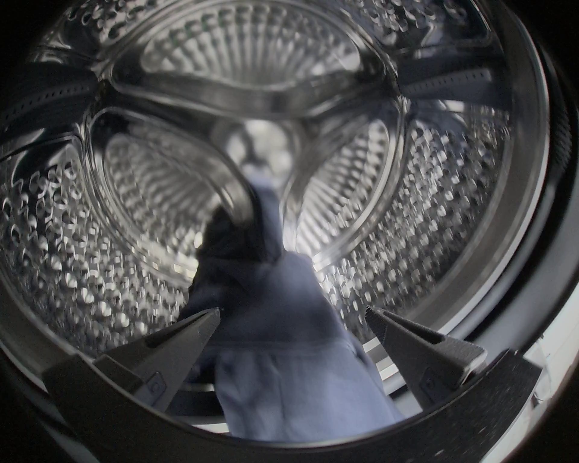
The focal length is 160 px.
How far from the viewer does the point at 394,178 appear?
0.259 meters

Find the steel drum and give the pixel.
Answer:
(150,180)

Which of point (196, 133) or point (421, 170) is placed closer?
point (196, 133)

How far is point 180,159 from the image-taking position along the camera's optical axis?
0.495 ft

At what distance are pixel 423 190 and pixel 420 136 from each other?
92mm

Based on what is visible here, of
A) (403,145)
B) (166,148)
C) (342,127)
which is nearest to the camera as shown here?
(166,148)

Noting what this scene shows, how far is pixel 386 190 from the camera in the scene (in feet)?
0.903

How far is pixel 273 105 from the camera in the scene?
0.472 ft

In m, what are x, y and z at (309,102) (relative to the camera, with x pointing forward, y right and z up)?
(0.149, 0.024, 0.149)

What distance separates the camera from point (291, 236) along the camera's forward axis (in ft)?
0.797

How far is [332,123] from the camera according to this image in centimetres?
17.2

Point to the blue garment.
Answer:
(284, 367)

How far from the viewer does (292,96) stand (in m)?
0.141

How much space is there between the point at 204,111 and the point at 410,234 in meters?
0.342

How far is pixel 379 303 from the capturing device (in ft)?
0.743

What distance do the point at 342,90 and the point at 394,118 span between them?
0.126m

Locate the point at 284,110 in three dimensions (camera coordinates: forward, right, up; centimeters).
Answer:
(14.9, -0.5, 13.5)

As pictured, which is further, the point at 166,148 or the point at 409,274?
the point at 409,274

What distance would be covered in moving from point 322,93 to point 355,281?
0.301 m
